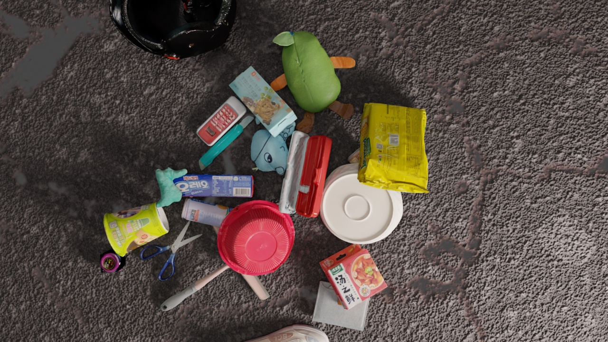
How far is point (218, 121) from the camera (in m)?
1.083
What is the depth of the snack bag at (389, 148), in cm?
101.2
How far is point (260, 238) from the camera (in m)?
1.003
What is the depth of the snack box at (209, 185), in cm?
107.1
